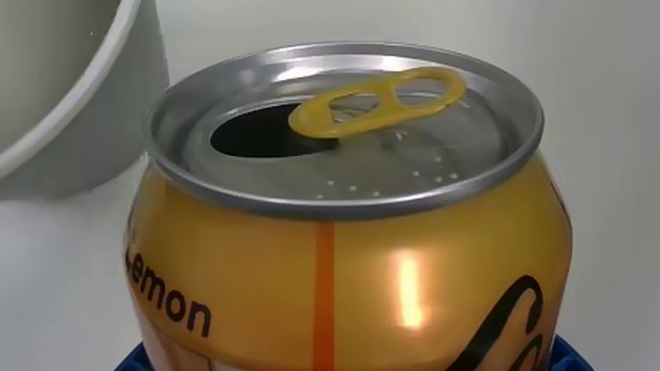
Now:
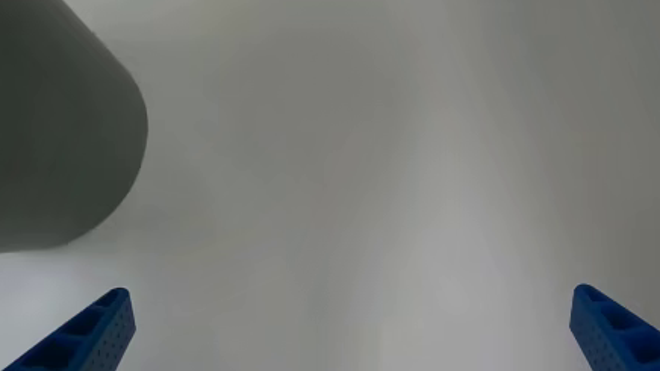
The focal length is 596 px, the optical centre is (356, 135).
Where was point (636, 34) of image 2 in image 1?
[618, 163]
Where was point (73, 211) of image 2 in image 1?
[83, 183]
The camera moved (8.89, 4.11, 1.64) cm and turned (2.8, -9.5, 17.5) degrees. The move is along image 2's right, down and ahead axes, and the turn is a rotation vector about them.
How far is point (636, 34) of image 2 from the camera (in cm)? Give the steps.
Match in image 1: (618, 163)
Lens distortion: small
Without the rotation = (618, 163) rotated by (-2.8, 9.5, -17.5) degrees = (745, 92)
Disparity in x = 745 − 636 = 109 px
Pixels from centre = 745 − 356 = 389 px
Depth = (focal length × move right − pixels from centre × move ahead) ÷ disparity = (596 × 8.89 − 389 × 1.64) ÷ 109 = (5298.44 − 637.96) ÷ 109 = 4660.48 ÷ 109 = 42.8 cm
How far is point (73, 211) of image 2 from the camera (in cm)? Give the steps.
Match in image 1: (83, 183)
Lens distortion: small
Without the rotation = (83, 183) rotated by (-2.8, 9.5, -17.5) degrees = (221, 270)
Disparity in x = 221 − 73 = 148 px
Pixels from centre = 221 − 356 = -135 px
Depth = (focal length × move right − pixels from centre × move ahead) ÷ disparity = (596 × 8.89 − (-135) × 1.64) ÷ 148 = (5298.44 − (-221.4)) ÷ 148 = 5519.84 ÷ 148 = 37.3 cm
